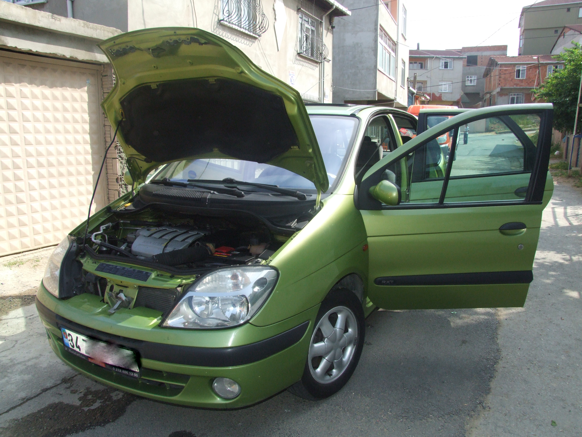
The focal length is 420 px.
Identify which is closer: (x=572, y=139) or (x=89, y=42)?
(x=89, y=42)

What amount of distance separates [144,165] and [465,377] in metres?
2.80

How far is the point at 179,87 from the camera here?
8.71 feet

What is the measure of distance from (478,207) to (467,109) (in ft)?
3.28

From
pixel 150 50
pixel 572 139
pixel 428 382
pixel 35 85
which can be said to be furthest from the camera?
pixel 572 139

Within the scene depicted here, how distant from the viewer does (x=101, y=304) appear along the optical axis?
2.33 metres

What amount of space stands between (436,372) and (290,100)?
6.87ft

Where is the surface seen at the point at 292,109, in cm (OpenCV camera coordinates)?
(1, -61, 235)

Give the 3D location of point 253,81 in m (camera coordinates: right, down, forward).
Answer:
(-0.20, -0.74, 2.27)

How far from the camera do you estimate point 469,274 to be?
2852 millimetres

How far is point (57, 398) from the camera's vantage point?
2641 mm

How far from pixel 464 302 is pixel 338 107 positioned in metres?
1.86

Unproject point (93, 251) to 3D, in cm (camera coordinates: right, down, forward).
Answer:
(-122, 20, 261)

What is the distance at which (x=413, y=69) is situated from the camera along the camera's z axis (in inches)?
2117

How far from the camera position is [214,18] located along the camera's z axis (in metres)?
8.52

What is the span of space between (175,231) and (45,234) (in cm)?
391

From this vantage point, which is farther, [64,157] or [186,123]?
[64,157]

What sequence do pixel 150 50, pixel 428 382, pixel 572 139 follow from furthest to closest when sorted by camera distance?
pixel 572 139 → pixel 428 382 → pixel 150 50

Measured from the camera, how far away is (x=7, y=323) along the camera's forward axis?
3.66 metres

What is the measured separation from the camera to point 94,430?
7.66 ft

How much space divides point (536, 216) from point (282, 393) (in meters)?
2.01

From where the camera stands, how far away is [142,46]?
2.35 meters

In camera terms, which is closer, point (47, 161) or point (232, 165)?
point (232, 165)
